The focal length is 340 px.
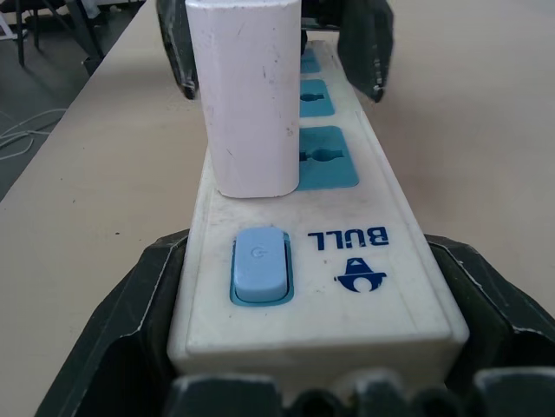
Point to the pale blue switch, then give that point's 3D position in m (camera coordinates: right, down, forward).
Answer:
(258,265), at (-0.003, 0.012, 0.071)

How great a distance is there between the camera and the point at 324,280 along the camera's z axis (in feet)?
0.235

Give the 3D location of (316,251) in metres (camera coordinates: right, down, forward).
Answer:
(0.010, 0.010, 0.076)

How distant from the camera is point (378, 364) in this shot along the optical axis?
0.065 m

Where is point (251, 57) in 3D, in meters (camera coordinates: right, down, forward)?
(-0.004, -0.031, 0.070)

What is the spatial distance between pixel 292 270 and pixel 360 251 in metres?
0.016

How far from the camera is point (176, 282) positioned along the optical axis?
0.239ft

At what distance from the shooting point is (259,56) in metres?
0.070

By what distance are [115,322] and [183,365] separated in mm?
14

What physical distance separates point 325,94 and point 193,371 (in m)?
0.109

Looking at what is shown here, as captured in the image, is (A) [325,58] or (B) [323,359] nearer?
(B) [323,359]

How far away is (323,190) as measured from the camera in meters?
0.089

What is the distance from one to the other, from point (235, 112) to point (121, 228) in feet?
0.343

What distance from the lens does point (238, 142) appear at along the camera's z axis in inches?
3.19

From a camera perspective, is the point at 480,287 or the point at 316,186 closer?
the point at 480,287

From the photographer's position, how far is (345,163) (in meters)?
0.098

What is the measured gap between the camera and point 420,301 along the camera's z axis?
66mm
